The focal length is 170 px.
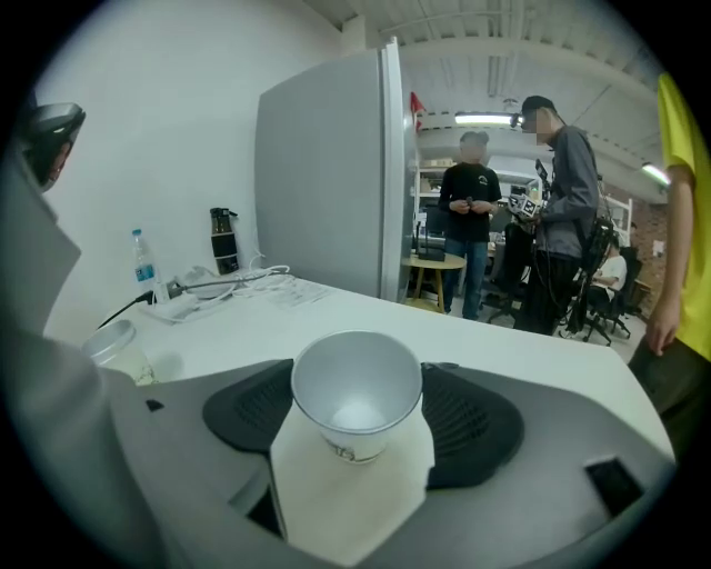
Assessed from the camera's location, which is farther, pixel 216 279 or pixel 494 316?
pixel 494 316

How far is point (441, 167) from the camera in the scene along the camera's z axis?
214.9 centimetres

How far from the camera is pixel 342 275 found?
0.523m

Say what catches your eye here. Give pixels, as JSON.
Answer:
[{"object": "white paper cup", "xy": [357, 392]}]

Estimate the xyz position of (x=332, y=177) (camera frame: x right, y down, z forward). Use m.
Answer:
(-0.068, -0.302, 0.432)

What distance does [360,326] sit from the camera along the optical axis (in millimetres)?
294

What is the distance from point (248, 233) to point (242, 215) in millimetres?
85

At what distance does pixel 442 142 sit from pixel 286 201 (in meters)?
3.406

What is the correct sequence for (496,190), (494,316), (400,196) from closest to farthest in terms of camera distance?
(400,196) → (496,190) → (494,316)

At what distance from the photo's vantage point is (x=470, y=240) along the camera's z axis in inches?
44.64

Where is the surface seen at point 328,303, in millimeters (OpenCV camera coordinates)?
(-63, 47, 368)

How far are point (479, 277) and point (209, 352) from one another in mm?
1606

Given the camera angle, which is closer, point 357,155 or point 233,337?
point 233,337

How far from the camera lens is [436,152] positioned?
2.502m

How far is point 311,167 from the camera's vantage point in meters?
0.444

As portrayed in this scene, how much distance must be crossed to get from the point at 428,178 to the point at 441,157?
65.9cm

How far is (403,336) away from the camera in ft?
0.882

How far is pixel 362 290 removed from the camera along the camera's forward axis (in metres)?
0.510
